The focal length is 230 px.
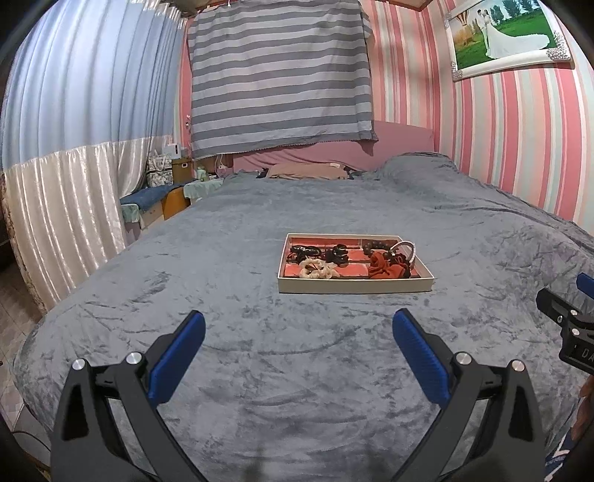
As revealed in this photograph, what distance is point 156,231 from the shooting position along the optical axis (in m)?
0.767

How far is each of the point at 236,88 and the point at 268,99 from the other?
13.50 inches

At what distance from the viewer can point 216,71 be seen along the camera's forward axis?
1.644 m

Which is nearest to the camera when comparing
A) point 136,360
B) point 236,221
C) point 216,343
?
point 136,360

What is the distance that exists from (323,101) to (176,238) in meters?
1.779

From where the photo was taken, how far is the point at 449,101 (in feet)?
4.800

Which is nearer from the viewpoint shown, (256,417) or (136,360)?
(136,360)

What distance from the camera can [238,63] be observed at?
1.615 meters

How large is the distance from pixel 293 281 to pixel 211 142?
2008 mm

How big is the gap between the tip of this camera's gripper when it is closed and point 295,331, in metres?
0.248

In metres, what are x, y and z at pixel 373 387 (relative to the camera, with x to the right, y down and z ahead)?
(0.100, 0.190, 0.246)

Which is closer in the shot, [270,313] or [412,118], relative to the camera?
[270,313]

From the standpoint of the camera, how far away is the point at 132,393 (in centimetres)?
4.7

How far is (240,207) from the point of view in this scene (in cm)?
102.9

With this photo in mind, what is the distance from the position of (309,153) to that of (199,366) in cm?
199.7

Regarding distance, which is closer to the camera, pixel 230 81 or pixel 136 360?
pixel 136 360

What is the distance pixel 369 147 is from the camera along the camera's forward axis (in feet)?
6.358

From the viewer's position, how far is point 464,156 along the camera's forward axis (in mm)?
1444

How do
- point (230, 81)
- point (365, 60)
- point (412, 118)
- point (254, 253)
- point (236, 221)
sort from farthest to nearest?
point (412, 118)
point (230, 81)
point (365, 60)
point (236, 221)
point (254, 253)

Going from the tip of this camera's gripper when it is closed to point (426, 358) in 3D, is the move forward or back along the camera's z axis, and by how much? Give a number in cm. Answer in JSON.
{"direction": "back", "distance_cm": 5.7}

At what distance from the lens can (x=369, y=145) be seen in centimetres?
193.2

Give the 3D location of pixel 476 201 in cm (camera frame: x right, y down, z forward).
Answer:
(76.8, -17.9, 75.4)

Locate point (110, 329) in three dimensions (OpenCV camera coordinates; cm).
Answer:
(-35.8, 16.4, 30.5)

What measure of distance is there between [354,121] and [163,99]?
198.1 centimetres

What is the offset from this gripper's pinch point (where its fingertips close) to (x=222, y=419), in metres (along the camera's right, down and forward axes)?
(-0.089, 0.174, 0.069)

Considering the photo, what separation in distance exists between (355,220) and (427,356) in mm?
798

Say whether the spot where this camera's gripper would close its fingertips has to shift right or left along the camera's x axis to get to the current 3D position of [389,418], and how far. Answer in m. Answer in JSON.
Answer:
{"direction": "right", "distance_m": 0.110}
